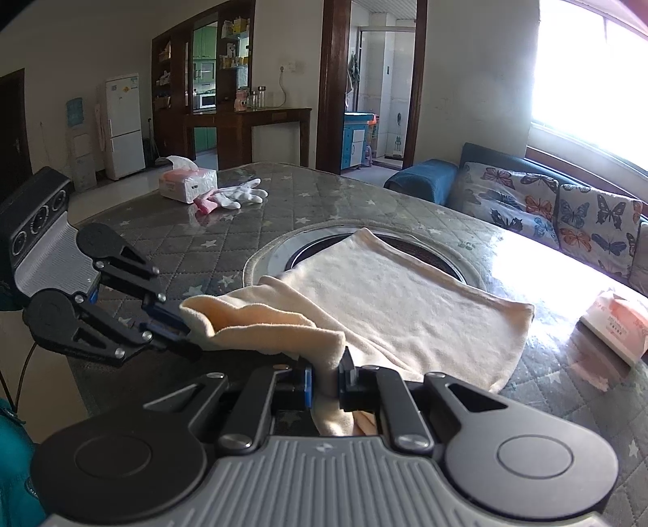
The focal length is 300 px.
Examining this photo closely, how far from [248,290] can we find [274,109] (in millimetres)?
2180

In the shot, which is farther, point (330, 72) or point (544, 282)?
point (330, 72)

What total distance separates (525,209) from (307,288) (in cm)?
161.5

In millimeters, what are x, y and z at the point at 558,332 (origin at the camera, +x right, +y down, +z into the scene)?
(301, 67, 295)

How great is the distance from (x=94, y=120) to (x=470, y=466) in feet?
15.745

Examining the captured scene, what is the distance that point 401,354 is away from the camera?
269mm

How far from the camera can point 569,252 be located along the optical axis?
4.157ft

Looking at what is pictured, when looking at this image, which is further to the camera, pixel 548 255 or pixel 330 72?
pixel 330 72

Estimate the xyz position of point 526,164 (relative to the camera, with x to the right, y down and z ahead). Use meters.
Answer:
(1.250, -0.717, 1.447)

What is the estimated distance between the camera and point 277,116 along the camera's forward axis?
2077 mm

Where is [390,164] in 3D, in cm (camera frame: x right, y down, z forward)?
(88.1, -154.5, 373.4)

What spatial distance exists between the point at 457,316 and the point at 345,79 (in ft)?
8.511

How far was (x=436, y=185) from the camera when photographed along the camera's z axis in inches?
51.40

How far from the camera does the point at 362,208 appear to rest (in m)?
0.573

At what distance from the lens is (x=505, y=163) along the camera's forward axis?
152.1 cm

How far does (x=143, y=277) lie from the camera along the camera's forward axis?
0.230 metres

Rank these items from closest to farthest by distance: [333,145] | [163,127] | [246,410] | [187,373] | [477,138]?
[246,410] < [187,373] < [477,138] < [333,145] < [163,127]

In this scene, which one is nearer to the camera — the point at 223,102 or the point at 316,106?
the point at 316,106

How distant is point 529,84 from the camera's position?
4.191 ft

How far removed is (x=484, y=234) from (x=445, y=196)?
3.628ft

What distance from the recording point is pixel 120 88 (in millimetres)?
2617

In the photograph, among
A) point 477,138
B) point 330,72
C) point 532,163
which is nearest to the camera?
point 532,163

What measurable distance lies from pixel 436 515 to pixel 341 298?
0.995 ft
